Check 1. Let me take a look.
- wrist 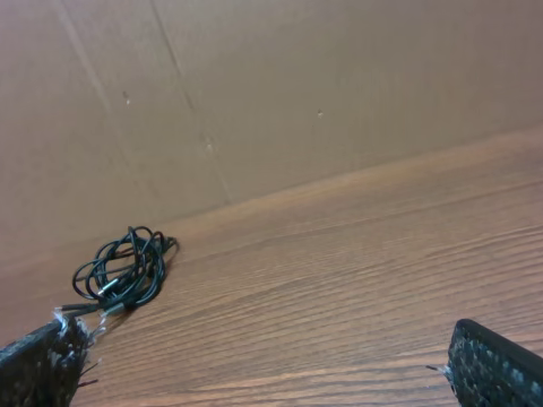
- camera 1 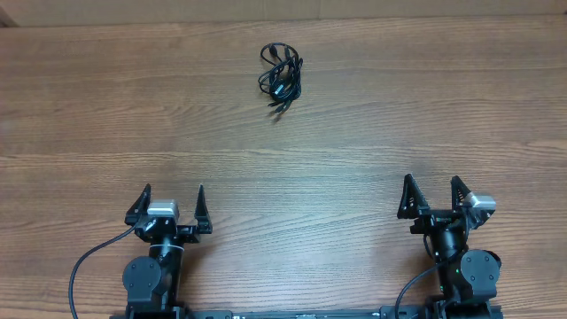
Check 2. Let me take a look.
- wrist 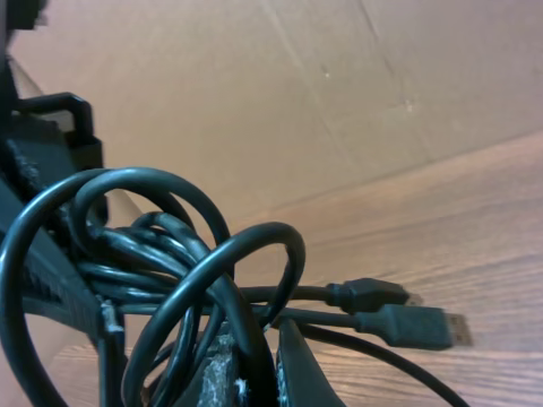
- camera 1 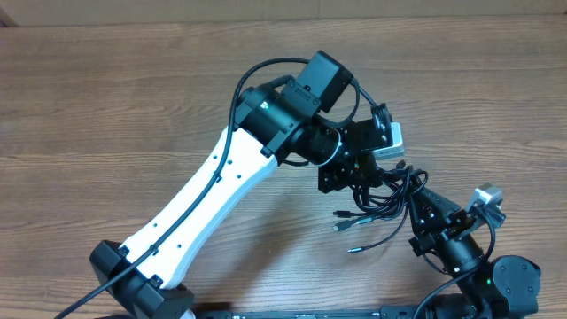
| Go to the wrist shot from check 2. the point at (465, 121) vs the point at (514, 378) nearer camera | the point at (514, 378) |
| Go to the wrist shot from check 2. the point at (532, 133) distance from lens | 21.8 in |
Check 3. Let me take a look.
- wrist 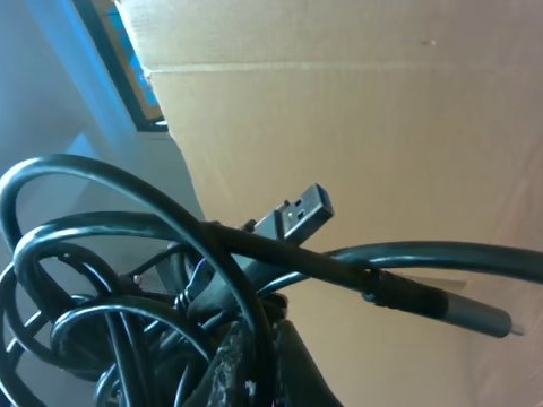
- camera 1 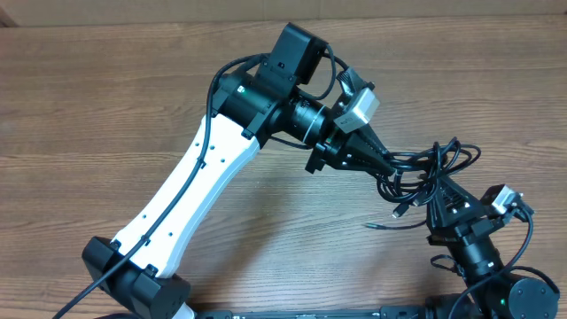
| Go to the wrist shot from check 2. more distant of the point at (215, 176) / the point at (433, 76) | the point at (215, 176) |
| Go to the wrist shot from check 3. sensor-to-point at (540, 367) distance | 24.6 in |
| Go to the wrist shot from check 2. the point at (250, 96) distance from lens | 28.0 in |
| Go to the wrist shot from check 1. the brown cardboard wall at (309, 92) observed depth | 22.4 in |
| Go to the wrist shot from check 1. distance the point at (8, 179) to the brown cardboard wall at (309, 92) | 22.2 in |
